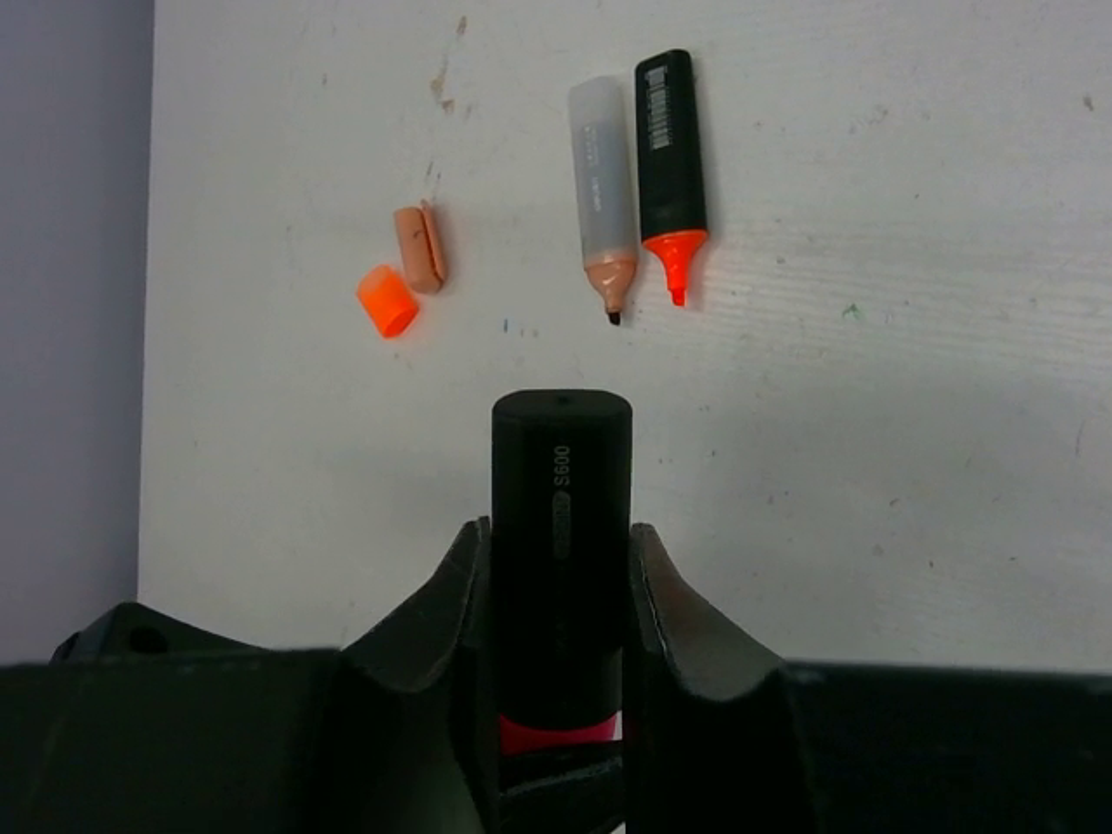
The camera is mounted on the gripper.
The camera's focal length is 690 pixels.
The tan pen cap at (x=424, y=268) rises 21 millimeters from the table.
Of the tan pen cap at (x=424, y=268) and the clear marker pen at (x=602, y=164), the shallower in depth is the clear marker pen.
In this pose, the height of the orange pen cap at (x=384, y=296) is 16 millimeters.
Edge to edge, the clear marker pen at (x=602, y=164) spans 23 millimeters.
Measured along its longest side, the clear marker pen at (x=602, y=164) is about 102 millimeters.
